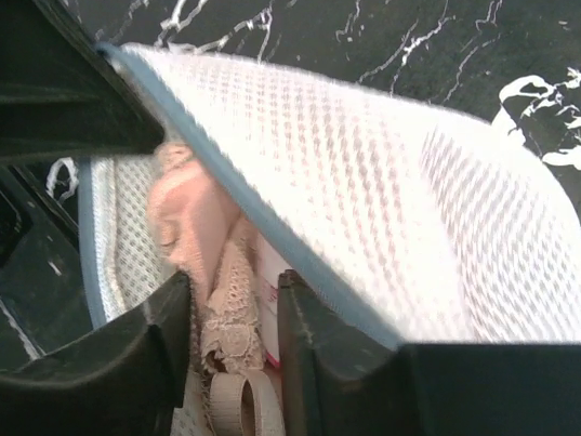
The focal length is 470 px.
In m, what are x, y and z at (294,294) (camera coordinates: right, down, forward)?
(0.001, 0.019, 0.113)

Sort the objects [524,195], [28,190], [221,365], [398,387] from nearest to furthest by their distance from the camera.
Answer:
1. [398,387]
2. [221,365]
3. [524,195]
4. [28,190]

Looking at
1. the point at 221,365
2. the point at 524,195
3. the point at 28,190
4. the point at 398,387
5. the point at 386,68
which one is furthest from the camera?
the point at 28,190

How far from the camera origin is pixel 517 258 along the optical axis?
0.150 m

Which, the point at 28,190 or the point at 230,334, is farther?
the point at 28,190

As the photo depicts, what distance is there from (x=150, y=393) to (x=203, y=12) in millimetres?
273

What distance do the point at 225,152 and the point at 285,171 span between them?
19 millimetres

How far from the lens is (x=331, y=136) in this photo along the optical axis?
148 millimetres

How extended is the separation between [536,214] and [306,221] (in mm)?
77

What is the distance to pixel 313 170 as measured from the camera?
143 millimetres

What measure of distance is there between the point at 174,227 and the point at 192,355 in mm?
43

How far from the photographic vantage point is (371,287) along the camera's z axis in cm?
13.3

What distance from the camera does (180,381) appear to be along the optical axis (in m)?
0.101

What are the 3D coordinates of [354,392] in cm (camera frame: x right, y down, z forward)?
(0.6, 1.7, 4.5)

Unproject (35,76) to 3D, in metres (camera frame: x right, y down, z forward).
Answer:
(-0.090, -0.050, 0.159)

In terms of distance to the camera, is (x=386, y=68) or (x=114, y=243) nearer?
(x=114, y=243)

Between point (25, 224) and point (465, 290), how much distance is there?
282 mm

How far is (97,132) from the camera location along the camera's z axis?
182mm

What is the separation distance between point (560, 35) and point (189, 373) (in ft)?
0.735

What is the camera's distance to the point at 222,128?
0.147 m

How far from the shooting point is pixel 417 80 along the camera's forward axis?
9.57 inches

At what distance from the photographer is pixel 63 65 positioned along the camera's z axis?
162 mm

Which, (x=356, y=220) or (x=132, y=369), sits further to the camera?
(x=356, y=220)
